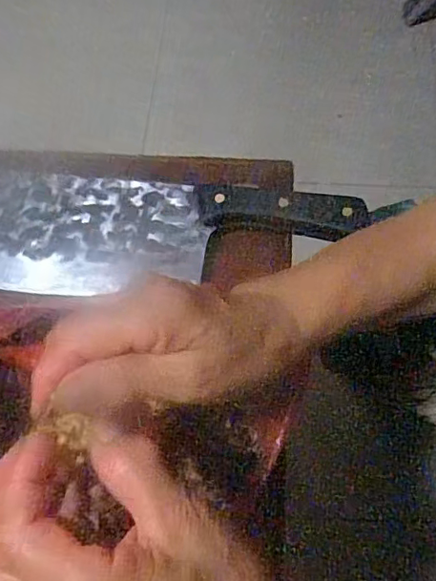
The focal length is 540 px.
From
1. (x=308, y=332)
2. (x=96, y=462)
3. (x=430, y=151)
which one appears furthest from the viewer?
(x=430, y=151)

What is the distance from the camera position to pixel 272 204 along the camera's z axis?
368mm

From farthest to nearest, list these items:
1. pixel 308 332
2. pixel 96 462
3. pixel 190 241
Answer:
pixel 190 241
pixel 308 332
pixel 96 462

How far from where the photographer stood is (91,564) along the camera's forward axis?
0.195 m

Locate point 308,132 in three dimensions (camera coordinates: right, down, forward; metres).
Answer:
(0.187, -0.321, 1.089)

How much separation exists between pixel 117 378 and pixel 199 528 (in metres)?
0.068

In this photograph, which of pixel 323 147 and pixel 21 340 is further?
pixel 323 147

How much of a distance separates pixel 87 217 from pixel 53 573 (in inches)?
9.98

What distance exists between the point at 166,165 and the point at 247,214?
8.4 cm

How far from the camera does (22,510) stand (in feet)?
0.663

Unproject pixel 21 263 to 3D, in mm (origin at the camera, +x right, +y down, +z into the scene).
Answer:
(-132, -18, 387)

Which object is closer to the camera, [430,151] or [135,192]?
[135,192]

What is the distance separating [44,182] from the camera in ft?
1.336

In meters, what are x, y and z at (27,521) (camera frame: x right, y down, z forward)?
(-0.067, 0.083, 0.200)

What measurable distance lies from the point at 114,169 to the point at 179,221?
0.070 metres

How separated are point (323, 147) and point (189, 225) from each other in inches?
31.14

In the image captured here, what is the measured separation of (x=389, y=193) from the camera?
40.50 inches

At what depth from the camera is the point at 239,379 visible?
24.2cm

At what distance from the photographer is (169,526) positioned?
210mm

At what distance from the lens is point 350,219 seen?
358mm

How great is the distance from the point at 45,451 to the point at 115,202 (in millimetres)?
215

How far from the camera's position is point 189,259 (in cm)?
36.8
